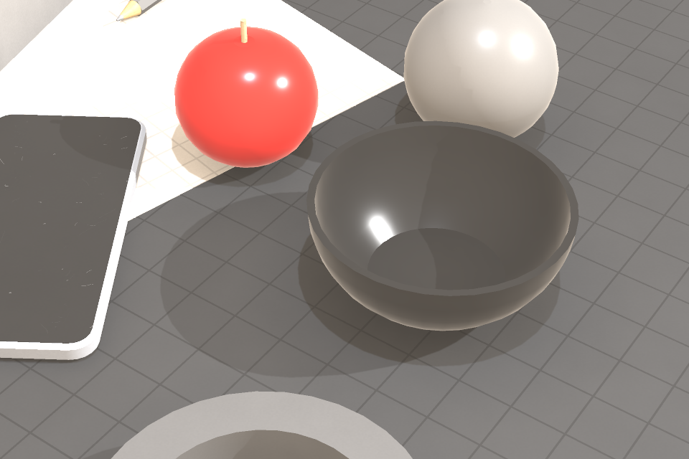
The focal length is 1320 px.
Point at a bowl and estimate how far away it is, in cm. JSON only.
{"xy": [441, 222], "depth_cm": 53.5}
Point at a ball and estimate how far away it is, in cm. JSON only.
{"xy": [481, 65], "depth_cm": 53.7}
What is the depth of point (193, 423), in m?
0.429
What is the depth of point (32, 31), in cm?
64.0
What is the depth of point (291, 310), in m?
0.503
